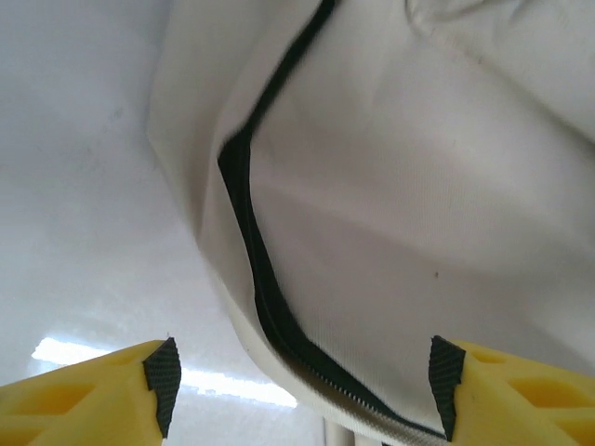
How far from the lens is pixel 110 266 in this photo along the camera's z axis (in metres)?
0.14

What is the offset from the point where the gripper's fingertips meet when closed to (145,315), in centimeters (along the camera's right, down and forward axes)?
(-6.3, 0.3, 5.3)

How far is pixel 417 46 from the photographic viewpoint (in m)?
0.17

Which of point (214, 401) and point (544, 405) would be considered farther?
point (214, 401)

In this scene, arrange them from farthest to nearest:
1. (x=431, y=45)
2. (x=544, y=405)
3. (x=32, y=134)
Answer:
(x=431, y=45) > (x=32, y=134) > (x=544, y=405)

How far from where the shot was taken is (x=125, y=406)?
0.07 metres

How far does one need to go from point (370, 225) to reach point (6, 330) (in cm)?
14.9

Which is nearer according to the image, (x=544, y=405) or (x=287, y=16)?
(x=544, y=405)

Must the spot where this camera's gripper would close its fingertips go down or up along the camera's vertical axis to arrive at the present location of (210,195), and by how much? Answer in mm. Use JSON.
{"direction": "up", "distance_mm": 45}

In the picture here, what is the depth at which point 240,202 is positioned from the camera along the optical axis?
15.1 cm

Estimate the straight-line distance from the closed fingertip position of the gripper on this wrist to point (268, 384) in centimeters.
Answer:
9.3

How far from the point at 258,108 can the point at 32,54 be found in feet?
0.26

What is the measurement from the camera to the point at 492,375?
0.229 feet

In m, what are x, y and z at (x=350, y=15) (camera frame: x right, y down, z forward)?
(0.022, -0.088, 0.155)

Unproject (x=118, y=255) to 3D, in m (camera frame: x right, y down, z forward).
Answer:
(-0.069, 0.014, 0.140)

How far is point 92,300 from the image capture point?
0.454 ft

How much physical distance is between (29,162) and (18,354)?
2.72 inches

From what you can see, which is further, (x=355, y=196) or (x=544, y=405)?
(x=355, y=196)

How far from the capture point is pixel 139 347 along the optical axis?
0.09 metres

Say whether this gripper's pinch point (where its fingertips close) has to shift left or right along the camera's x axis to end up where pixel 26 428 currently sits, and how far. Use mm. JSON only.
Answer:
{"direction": "left", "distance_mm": 46}

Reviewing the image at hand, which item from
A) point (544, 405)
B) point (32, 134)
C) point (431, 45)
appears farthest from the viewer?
point (431, 45)

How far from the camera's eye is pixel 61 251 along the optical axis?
0.13 m

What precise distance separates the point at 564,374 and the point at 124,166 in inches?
5.65

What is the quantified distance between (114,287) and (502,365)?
0.431 ft

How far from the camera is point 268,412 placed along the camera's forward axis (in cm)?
17.7

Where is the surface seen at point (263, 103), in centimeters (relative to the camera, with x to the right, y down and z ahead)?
(-1.5, -4.9, 15.3)

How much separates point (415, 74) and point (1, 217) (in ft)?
0.57
